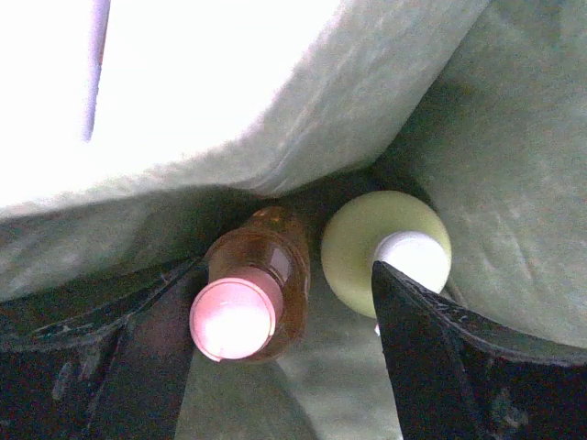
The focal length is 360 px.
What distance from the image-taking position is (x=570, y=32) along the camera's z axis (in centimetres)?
9.7

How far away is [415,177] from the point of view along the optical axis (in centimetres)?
23.9

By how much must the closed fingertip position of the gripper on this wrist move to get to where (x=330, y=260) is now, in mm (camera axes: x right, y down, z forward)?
(20, 3, 56)

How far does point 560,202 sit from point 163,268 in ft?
0.609

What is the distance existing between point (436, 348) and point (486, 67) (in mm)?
103

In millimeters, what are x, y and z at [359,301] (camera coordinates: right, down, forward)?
(36, 42, 193)

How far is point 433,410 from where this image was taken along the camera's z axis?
0.087m

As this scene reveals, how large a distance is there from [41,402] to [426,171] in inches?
8.48

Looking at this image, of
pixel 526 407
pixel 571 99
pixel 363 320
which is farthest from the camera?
pixel 363 320

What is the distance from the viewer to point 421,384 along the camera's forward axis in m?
0.095

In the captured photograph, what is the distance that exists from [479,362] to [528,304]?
0.158 meters

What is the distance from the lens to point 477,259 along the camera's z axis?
22.4cm

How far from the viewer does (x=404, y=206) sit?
19.9 centimetres

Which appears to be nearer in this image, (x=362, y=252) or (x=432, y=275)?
(x=432, y=275)

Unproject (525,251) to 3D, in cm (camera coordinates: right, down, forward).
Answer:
(11.2, 1.4, 17.2)

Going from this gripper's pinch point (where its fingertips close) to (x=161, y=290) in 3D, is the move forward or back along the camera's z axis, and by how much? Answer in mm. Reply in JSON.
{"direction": "back", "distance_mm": 42}

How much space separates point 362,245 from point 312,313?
0.150 metres

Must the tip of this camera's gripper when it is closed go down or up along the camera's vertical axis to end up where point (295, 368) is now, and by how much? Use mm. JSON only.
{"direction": "down", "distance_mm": 113}

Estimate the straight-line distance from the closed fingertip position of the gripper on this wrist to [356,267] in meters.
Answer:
0.053

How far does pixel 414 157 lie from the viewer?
0.224 m

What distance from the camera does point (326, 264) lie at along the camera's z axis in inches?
8.18

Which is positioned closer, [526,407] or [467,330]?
[526,407]

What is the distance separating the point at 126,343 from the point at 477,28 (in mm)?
143

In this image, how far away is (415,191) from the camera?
250 mm

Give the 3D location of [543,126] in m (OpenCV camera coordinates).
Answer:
(0.087, -0.033, 0.123)

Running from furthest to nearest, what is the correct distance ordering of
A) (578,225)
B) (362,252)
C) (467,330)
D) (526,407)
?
(362,252) > (578,225) > (467,330) > (526,407)

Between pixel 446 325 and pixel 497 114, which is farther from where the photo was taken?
pixel 497 114
